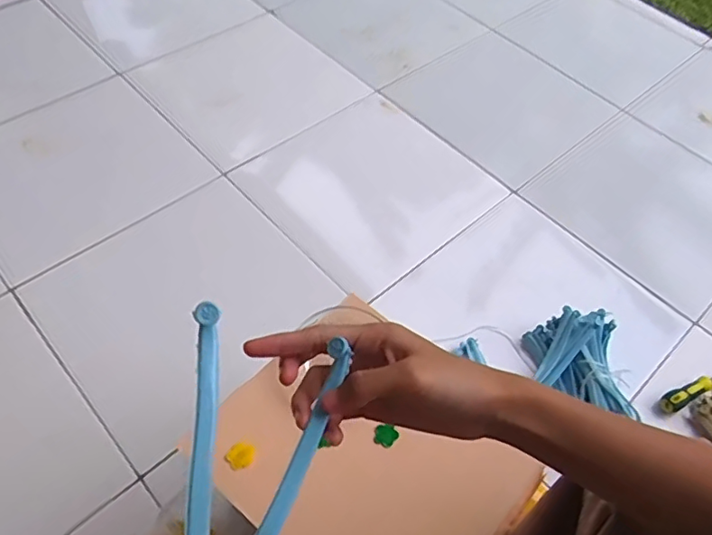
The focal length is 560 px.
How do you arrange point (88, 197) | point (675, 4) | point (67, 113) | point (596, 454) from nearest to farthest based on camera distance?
point (596, 454) → point (88, 197) → point (67, 113) → point (675, 4)

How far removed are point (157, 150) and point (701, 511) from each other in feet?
3.358

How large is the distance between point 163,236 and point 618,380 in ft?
2.500

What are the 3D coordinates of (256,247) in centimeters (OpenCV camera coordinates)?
(-16.7, -3.4, 96.1)

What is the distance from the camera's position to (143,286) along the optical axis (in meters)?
0.958

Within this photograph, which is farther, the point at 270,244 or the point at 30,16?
the point at 30,16

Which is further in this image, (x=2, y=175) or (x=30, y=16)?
(x=30, y=16)

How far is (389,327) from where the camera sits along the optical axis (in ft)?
1.069

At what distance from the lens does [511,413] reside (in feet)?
1.027

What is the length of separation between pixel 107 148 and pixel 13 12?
47.6 centimetres

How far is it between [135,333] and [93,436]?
0.167m

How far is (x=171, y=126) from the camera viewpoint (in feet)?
3.702

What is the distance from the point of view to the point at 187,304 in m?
0.954

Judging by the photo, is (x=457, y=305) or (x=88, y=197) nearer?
(x=88, y=197)

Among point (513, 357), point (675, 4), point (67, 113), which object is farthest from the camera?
point (675, 4)

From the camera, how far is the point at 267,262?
0.959m

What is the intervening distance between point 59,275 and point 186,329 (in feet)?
0.694

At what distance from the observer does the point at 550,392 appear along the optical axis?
32.2 centimetres

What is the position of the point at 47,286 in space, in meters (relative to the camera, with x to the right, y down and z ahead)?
(-0.486, 0.029, 0.921)

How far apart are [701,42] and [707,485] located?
1.373 meters

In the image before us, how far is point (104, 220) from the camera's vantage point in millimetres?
1015

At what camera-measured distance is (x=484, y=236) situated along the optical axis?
1.157m

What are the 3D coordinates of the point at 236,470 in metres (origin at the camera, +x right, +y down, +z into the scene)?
(-0.110, 0.189, 0.529)
